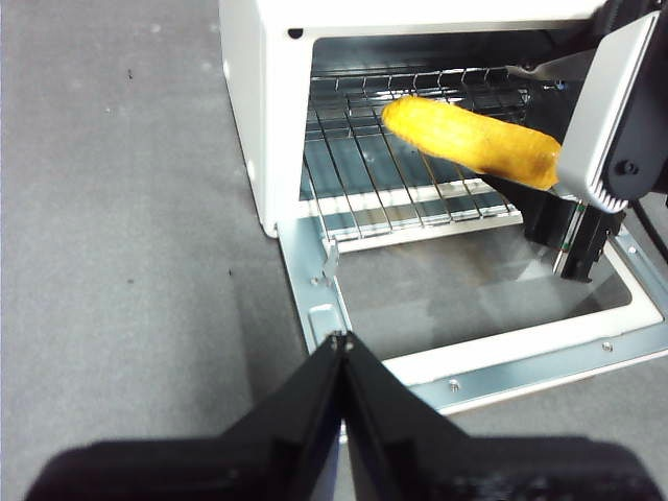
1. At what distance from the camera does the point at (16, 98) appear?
Approximately 445 millimeters.
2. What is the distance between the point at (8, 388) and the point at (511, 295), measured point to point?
Approximately 373 millimeters.
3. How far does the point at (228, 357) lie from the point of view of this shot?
Approximately 337 millimeters.
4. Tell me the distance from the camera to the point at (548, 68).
Approximately 298 millimeters.
